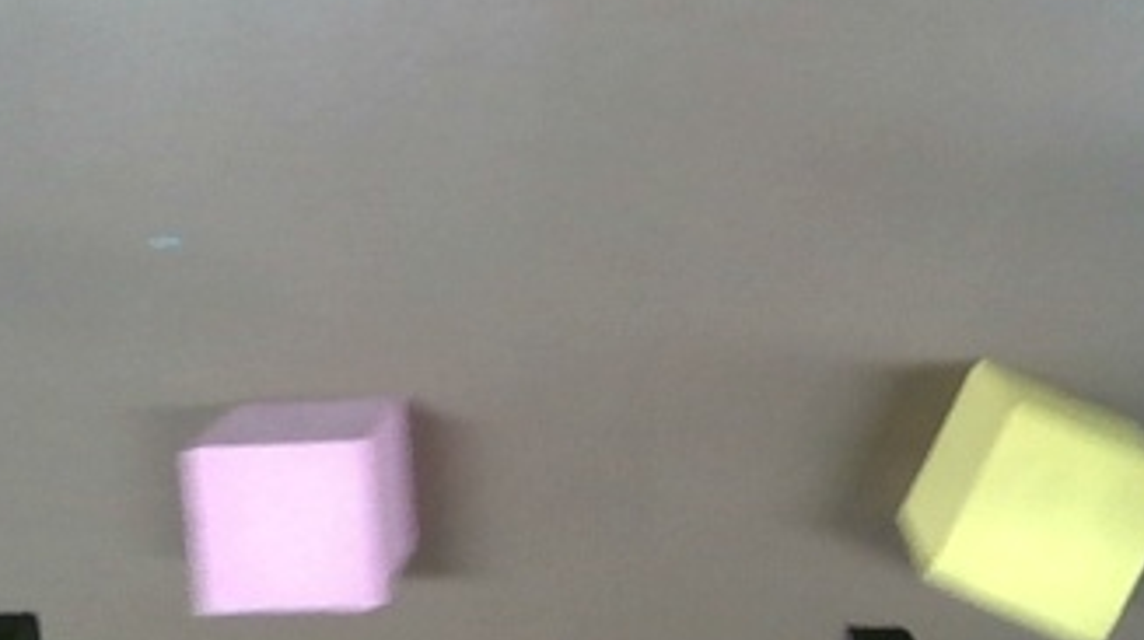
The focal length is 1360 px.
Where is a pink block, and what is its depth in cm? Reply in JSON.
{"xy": [295, 484], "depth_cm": 45.8}
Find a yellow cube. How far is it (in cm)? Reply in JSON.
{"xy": [1044, 501], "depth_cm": 42.8}
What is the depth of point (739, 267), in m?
0.492
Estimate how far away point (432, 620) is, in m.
0.518
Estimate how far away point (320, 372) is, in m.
0.512
